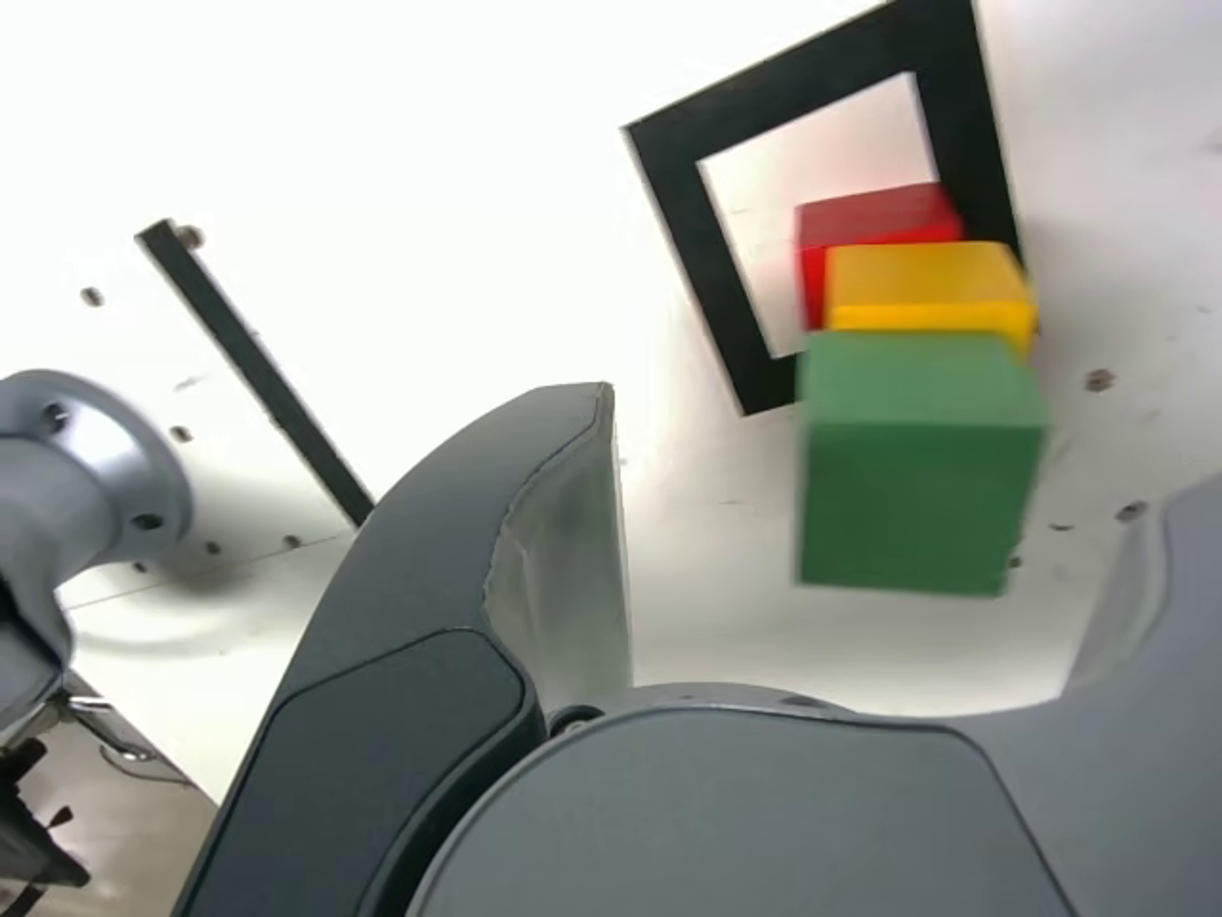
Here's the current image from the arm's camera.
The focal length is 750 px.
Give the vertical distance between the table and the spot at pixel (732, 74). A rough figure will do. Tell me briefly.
Its height is 0cm.
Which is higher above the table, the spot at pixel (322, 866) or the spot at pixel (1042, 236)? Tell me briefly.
The spot at pixel (322, 866) is higher.
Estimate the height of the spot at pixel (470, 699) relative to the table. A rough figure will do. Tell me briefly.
It's 20cm up.
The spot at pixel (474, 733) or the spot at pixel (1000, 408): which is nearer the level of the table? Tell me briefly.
It's the spot at pixel (1000, 408).
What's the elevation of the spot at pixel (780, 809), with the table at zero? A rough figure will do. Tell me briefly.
It's 21cm up.
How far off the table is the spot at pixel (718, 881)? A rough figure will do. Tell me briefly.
It's 21cm up.
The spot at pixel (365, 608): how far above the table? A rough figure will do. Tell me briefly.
Its height is 19cm.
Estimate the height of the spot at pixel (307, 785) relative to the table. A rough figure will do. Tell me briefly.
Its height is 21cm.
